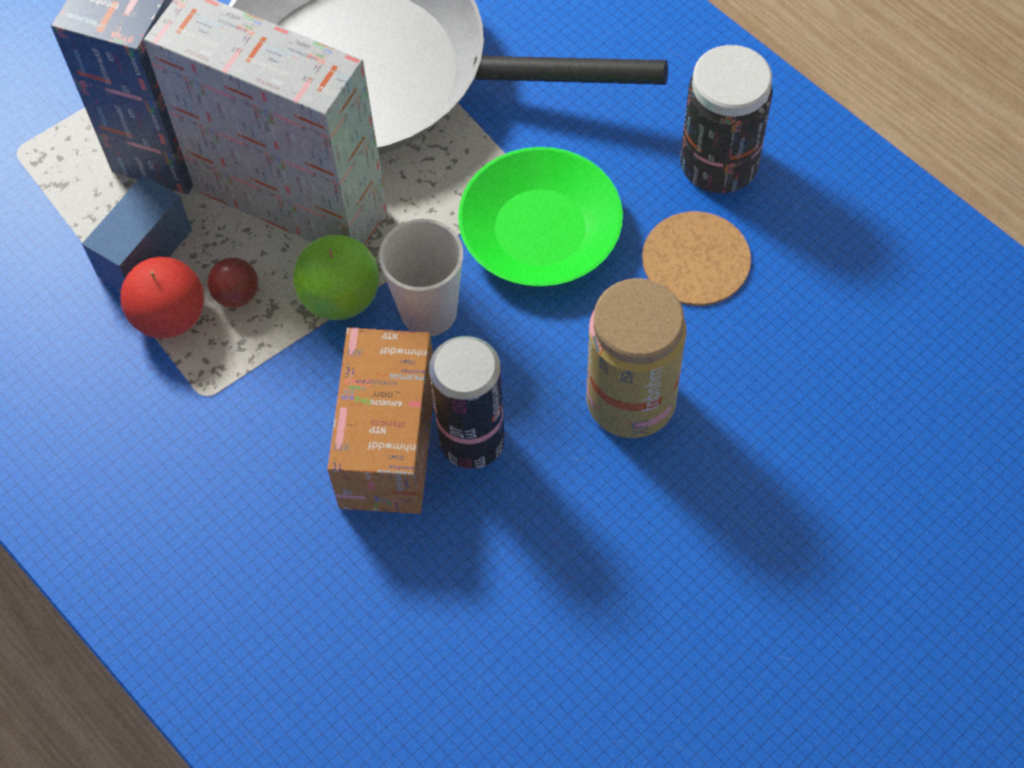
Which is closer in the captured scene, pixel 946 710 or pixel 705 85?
pixel 946 710

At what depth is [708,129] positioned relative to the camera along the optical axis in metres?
1.37

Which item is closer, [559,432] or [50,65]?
[559,432]

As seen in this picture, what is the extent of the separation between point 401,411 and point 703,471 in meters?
0.25

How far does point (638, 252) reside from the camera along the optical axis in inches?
55.99

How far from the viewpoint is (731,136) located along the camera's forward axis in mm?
1366

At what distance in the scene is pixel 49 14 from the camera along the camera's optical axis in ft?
5.11

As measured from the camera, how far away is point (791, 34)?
2.37 metres

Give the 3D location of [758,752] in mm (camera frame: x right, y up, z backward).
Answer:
(183, -274, -1222)

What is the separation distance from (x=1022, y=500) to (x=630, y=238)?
0.39 meters

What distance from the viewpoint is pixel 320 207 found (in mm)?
1368

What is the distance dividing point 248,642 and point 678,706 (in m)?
0.33

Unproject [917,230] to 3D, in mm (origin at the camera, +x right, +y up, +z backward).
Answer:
(351, 133, -1426)

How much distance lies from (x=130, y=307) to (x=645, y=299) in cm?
42.8

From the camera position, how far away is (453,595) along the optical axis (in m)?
1.28

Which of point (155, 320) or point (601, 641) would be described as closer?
point (601, 641)

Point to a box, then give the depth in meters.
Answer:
(382, 421), 1.268 meters

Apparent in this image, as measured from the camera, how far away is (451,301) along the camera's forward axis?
1.35 meters
